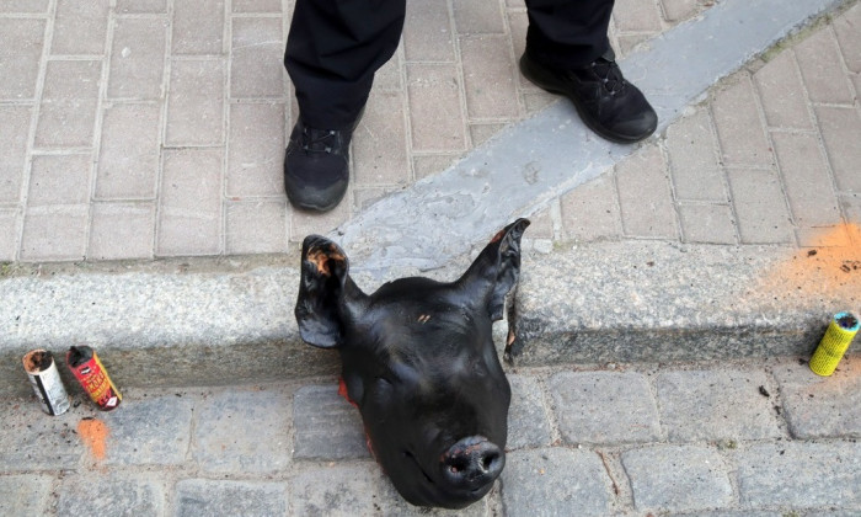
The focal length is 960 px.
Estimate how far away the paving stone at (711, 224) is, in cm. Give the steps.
Endpoints: (680, 224), (734, 224)
Physical span ~ 19.8 cm
Span in the image = 734 - 680 = 54 px
Distance from the camera = focal length * physical span / span in the image = 960 * 19.8 / 54 = 352.0 cm
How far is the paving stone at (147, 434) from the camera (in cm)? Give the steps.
Endpoints: (103, 420), (191, 420)
Physical span ~ 28.2 cm
Span in the image = 191 - 103 = 88 px
Distance from the camera = focal length * physical span / span in the image = 960 * 28.2 / 88 = 307.6 cm
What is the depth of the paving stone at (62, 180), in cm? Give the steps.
Endpoints: (29, 180), (88, 180)
Physical span ~ 20.7 cm
Span in the image = 88 - 29 = 59 px
Distance from the camera = focal length * physical span / span in the image = 960 * 20.7 / 59 = 336.8 cm
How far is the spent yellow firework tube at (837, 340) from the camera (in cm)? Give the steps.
Endpoints: (852, 313), (815, 374)
Physical span ~ 24.2 cm
Span in the image = sqrt((852 - 815)**2 + (374 - 313)**2) = 71 px
Distance from the camera = focal length * physical span / span in the image = 960 * 24.2 / 71 = 327.2 cm
